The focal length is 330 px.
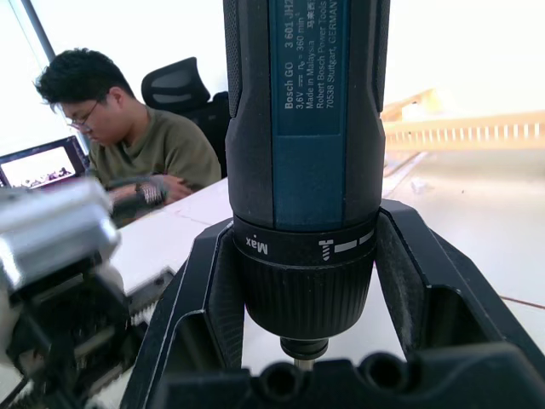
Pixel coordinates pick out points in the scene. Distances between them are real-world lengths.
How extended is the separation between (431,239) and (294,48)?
4.7 cm

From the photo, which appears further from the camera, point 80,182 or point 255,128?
point 80,182

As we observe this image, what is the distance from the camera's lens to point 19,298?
118mm

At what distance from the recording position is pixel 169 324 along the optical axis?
0.059m

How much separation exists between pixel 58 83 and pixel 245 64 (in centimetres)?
99.1

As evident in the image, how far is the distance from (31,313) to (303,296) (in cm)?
10.8

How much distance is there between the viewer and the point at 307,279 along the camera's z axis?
75 mm

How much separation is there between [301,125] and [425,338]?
47mm

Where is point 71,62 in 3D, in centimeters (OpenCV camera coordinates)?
(-52.6, -36.2, 84.8)

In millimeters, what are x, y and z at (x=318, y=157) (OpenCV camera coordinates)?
(9, -9, 67)

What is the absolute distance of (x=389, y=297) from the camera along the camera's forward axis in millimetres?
80

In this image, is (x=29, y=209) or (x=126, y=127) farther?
(x=126, y=127)

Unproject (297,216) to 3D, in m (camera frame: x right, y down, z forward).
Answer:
(0.005, 0.003, 0.071)

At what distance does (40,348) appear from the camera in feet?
0.407

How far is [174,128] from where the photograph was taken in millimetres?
940

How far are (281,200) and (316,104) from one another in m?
0.021

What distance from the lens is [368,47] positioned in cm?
6.3

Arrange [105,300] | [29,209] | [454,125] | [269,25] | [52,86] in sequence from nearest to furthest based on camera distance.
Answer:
[269,25] → [29,209] → [105,300] → [454,125] → [52,86]

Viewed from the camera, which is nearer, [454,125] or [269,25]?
[269,25]

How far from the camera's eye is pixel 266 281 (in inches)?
3.08

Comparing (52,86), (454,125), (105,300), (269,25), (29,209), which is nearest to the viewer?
(269,25)

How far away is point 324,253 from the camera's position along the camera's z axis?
0.073 m

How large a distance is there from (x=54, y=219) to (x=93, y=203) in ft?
0.040
